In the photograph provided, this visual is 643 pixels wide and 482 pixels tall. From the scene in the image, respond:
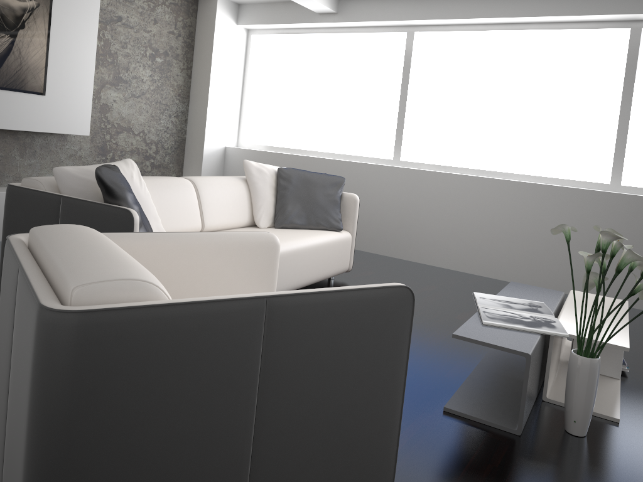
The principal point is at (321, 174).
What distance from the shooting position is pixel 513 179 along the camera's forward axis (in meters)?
4.94

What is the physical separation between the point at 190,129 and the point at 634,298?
4.58 metres

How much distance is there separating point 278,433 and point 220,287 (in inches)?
29.0

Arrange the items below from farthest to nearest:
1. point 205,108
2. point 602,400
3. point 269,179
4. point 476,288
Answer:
1. point 205,108
2. point 476,288
3. point 269,179
4. point 602,400

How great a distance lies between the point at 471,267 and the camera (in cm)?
492

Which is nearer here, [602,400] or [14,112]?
[602,400]

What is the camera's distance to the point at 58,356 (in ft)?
3.27

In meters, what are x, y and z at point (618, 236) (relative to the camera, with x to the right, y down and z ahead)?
(1.09, 0.23, 2.03)

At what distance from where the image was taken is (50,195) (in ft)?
8.25

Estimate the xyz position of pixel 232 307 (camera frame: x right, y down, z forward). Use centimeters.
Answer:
(-19, 28, 118)

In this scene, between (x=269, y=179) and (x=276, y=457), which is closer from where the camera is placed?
(x=276, y=457)

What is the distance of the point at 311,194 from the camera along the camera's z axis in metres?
4.12

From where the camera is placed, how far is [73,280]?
1080mm

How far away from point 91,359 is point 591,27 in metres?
4.76

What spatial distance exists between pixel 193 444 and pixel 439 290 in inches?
129

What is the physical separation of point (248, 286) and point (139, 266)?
32.1 inches

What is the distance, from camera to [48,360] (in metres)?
1.00

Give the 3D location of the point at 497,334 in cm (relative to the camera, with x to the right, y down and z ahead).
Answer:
(71, 65, 224)

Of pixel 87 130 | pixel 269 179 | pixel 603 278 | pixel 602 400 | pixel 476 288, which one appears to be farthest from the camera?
pixel 87 130

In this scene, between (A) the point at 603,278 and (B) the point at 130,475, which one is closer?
(B) the point at 130,475

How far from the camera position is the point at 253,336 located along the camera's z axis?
1214 mm

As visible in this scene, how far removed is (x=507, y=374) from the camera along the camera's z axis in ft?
8.55

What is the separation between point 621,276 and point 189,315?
13.6ft
